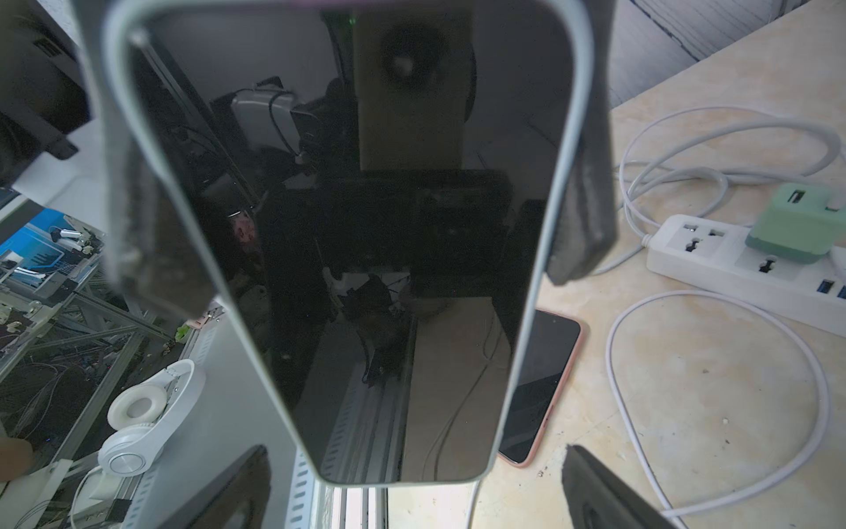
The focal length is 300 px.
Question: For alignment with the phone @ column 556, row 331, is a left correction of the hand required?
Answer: No

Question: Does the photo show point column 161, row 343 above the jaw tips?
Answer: Yes.

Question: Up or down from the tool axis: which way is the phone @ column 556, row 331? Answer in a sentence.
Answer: Move the gripper down.

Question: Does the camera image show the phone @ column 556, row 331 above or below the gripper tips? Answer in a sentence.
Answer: The phone @ column 556, row 331 appears above the gripper tips in the camera image.

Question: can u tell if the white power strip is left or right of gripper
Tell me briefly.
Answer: Easy: right.

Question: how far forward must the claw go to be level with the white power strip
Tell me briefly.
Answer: Close to 7.3 in.

